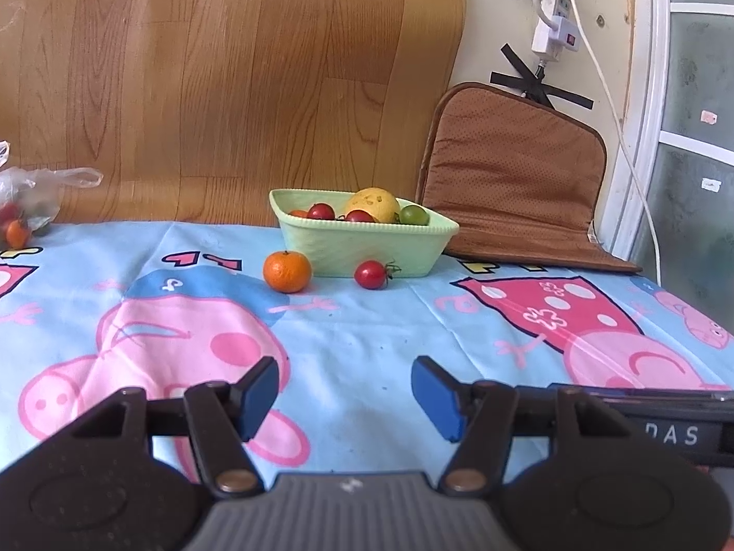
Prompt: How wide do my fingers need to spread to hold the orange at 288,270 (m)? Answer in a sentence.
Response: In reality, the orange at 288,270 is 0.037 m wide.

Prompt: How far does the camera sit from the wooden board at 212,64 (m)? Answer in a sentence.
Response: The camera is separated from the wooden board at 212,64 by 0.408 m.

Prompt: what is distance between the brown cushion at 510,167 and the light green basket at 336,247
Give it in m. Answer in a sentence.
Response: The distance separating the brown cushion at 510,167 and the light green basket at 336,247 is roughly 0.369 m.

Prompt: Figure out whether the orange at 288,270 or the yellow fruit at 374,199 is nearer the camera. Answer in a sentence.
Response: Comparing how far the yellow fruit at 374,199 and the orange at 288,270 are from the camera, the nearer is the orange.

